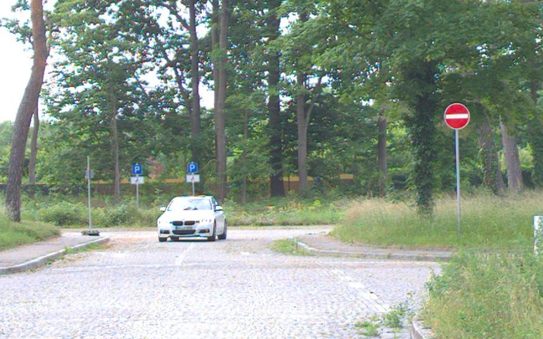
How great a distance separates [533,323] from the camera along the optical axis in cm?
1833

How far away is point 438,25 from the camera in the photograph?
51519 mm

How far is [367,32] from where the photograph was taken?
178ft

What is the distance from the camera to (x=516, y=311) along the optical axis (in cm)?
1946

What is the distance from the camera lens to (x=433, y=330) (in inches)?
843

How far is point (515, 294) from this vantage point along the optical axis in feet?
65.2

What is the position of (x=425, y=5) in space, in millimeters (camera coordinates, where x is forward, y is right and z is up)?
(50601, 3636, 3824)

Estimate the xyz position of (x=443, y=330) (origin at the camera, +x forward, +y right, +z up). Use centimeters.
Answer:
(2091, 168, -156)

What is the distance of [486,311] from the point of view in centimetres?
2046

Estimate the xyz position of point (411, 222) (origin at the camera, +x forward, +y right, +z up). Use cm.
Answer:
(5407, 352, -132)

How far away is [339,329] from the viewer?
74.7ft

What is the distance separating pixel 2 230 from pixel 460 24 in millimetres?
12373

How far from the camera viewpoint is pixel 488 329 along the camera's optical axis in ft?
62.1

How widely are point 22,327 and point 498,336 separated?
712 centimetres
